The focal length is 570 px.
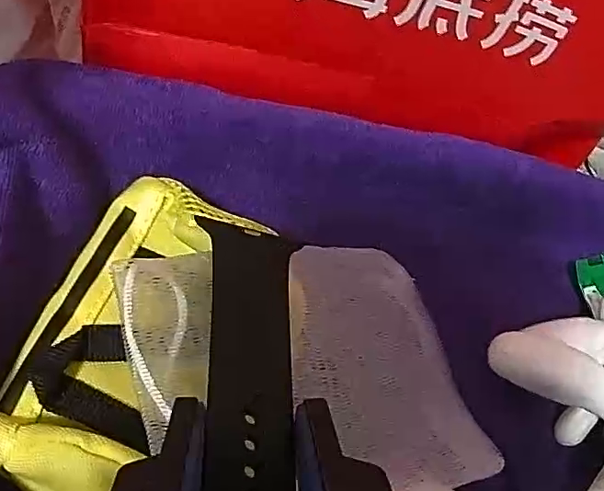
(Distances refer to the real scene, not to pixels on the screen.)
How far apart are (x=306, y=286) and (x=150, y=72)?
92 millimetres

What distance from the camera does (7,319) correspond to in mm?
135

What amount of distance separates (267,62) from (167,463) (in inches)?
5.44

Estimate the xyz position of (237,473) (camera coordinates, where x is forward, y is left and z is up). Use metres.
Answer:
(0.108, 0.013, -0.046)

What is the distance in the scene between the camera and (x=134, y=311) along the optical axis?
0.439 ft

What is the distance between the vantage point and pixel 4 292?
13.6 cm

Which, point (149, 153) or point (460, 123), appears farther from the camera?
point (460, 123)

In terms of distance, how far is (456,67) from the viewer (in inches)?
7.44

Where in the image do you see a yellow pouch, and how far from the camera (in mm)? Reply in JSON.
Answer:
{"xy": [74, 371], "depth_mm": 134}

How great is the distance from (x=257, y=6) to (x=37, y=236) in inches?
3.85

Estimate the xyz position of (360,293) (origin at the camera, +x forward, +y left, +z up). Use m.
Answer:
(0.177, -0.019, -0.015)

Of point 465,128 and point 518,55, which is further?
point 465,128

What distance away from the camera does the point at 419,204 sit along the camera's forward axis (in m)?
0.219

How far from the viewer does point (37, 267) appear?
0.150m

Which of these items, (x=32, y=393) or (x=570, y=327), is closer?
(x=32, y=393)

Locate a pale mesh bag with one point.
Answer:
[378,371]

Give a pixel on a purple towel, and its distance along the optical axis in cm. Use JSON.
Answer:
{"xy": [442, 222], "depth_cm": 22.3}

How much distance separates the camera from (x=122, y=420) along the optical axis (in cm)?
12.6

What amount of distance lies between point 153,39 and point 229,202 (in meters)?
0.063

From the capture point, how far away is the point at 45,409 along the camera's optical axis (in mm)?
123
